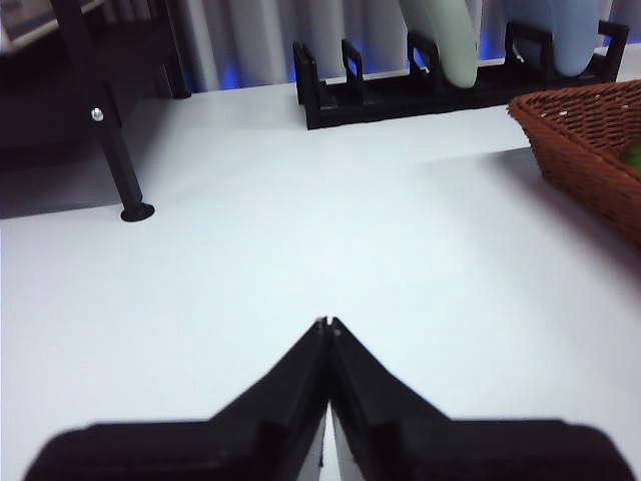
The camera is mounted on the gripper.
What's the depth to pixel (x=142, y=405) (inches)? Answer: 9.3 inches
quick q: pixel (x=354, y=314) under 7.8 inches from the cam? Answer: no
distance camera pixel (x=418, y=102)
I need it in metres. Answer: 0.563 metres
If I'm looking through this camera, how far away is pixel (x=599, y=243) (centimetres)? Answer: 32.9 centimetres
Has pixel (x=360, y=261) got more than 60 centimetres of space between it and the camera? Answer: no
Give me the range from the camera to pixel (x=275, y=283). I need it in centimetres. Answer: 31.3 centimetres
